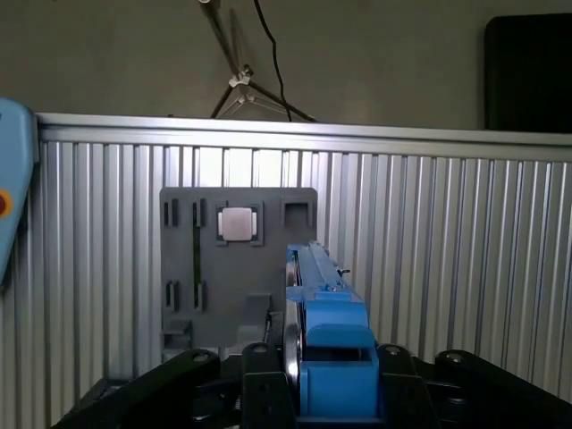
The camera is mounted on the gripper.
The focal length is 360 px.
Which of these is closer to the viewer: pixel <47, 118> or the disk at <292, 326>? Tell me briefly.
That would be the disk at <292, 326>.
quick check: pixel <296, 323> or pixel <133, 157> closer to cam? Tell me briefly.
Pixel <296, 323>, by the look of it.
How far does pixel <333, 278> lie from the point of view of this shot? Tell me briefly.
It's about 14.8 centimetres away.
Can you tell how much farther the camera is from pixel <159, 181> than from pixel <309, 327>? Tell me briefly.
Just about 35.8 centimetres.
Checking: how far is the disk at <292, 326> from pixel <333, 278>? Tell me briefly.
3.2 centimetres
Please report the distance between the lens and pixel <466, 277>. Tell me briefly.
Around 48.5 centimetres.
